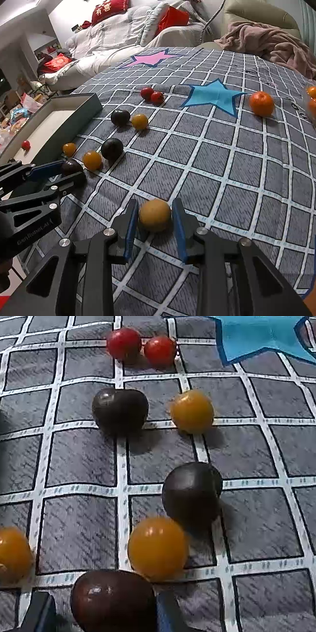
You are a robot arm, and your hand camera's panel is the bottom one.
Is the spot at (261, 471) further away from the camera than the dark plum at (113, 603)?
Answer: Yes.
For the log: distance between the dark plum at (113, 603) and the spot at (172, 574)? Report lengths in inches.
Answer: About 1.2 in.
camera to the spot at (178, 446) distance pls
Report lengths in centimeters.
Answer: About 17.5 cm.
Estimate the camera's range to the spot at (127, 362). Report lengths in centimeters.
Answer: About 22.4 cm.
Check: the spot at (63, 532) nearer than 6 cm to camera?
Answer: No.
